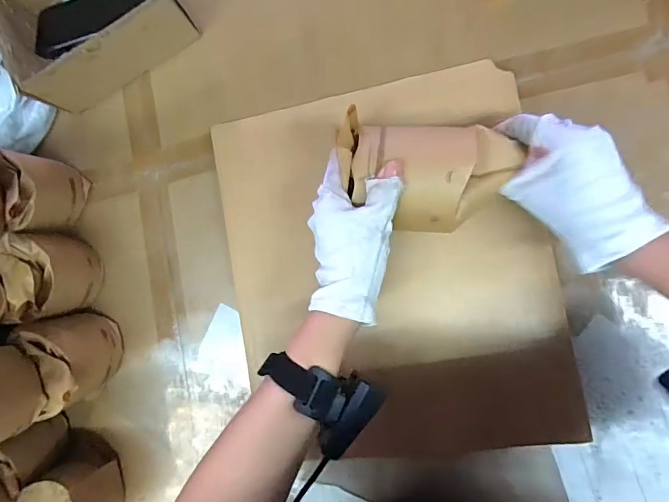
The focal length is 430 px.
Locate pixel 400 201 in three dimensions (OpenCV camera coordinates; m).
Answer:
(0.051, -0.041, 0.357)

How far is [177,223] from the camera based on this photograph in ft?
1.611

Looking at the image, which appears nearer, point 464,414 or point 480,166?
point 480,166

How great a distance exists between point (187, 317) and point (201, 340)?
31 mm

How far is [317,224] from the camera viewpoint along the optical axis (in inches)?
14.58

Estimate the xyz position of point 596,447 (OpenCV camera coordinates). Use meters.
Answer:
(0.244, 0.185, 0.461)

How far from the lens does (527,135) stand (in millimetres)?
361

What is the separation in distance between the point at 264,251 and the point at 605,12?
419mm

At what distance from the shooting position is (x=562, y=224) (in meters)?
0.357

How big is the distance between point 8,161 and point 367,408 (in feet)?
1.397

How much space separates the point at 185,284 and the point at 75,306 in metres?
0.125

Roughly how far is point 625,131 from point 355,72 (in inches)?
10.76

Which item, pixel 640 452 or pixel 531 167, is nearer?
pixel 531 167

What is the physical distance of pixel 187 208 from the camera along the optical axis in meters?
0.489

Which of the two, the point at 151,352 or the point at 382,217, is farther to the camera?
the point at 151,352

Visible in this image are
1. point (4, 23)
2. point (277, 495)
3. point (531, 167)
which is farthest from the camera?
point (4, 23)

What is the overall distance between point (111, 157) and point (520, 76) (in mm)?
478

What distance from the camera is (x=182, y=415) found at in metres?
0.484

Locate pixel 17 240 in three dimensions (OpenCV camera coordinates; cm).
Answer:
(-32.2, -1.0, 39.4)

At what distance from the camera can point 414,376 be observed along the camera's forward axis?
45.3 cm

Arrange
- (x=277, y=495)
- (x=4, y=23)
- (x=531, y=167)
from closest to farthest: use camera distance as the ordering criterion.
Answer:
1. (x=277, y=495)
2. (x=531, y=167)
3. (x=4, y=23)

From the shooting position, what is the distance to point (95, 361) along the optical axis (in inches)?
17.66

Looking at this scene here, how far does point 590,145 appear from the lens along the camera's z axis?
0.343 m
